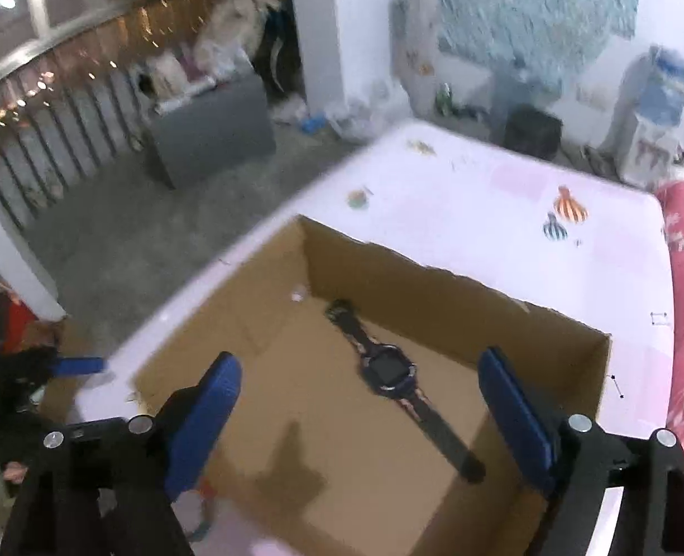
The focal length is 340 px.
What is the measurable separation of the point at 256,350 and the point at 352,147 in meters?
1.384

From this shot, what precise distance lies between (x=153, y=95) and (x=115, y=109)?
79.0 cm

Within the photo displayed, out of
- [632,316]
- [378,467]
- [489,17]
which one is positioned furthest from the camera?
[489,17]

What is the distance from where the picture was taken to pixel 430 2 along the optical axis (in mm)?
1301

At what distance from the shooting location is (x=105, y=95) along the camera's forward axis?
170.0 centimetres

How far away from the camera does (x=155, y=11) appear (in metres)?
1.588

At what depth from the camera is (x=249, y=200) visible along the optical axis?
135.7cm

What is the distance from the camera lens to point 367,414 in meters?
0.310

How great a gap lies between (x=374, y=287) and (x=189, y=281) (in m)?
0.936

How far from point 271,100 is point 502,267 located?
1932 mm

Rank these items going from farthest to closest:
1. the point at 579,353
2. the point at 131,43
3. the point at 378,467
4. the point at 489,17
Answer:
the point at 131,43
the point at 489,17
the point at 378,467
the point at 579,353

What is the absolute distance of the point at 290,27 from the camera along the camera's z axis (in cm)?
159.5

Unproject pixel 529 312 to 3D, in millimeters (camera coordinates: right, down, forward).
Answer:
(154, 30, 252)

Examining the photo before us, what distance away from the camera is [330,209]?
51.8 cm

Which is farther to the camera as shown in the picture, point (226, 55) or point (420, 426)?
point (226, 55)

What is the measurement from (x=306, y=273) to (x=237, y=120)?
4.254 ft

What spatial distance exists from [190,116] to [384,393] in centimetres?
141.9

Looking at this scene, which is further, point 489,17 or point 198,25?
point 198,25

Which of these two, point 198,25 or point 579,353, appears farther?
point 198,25

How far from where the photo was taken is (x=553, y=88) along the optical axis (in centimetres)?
134.6

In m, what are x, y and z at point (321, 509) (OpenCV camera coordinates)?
(-0.020, 0.206, 0.255)

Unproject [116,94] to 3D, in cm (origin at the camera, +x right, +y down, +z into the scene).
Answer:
(-158.9, -125.1, 175.5)

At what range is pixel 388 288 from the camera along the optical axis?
13.57 inches
